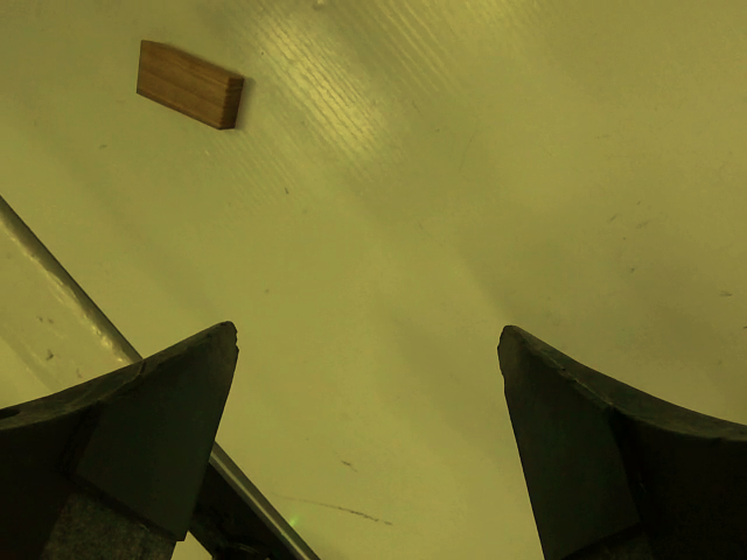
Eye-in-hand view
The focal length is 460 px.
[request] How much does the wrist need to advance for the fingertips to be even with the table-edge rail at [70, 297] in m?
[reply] Roughly 0.133m.
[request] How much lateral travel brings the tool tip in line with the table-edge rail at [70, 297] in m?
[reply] Looks like 0.242m to the left.
